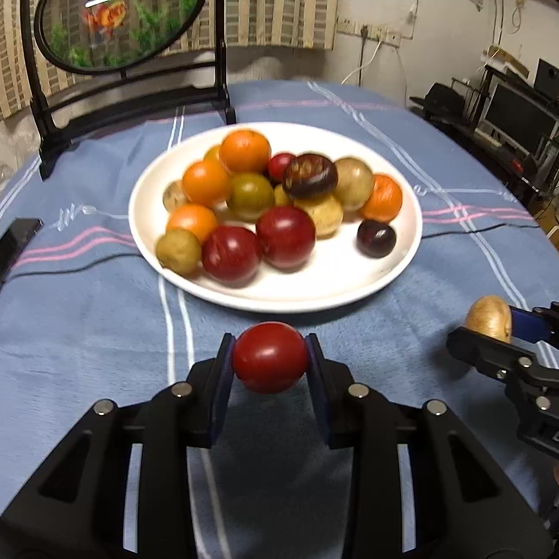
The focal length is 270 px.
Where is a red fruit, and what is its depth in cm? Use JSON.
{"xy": [269, 354], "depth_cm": 9.7}
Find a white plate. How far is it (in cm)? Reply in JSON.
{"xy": [339, 276], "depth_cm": 18.7}
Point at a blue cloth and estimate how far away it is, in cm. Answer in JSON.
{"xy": [64, 342], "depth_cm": 14.7}
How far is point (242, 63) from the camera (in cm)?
80.9
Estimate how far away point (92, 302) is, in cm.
17.0
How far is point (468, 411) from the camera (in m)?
0.123
